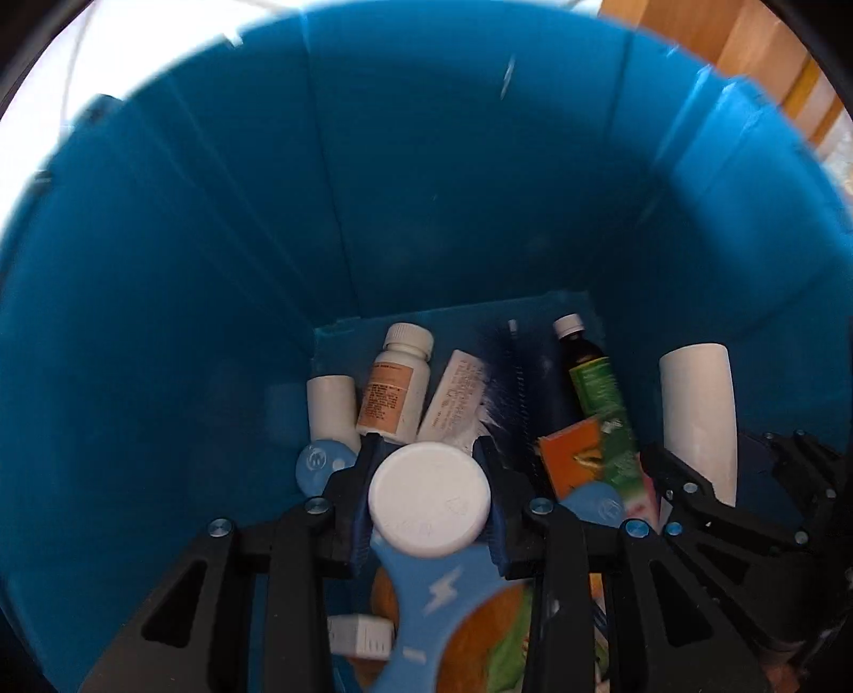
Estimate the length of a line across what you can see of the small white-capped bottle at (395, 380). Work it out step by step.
Real size ≈ 4.8 cm
Edges: (370, 375), (426, 388)
Apparent size = sqrt((426 - 370)^2 + (388 - 375)^2) = 57 px
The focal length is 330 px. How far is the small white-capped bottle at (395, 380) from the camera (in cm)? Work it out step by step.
Depth = focal length * real size / apparent size = 330 * 4.8 / 57 = 27.8 cm
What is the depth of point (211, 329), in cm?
16.1
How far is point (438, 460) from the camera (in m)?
0.09
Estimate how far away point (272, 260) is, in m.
0.21
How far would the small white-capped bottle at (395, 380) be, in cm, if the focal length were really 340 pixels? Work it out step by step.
Depth = focal length * real size / apparent size = 340 * 4.8 / 57 = 28.6 cm
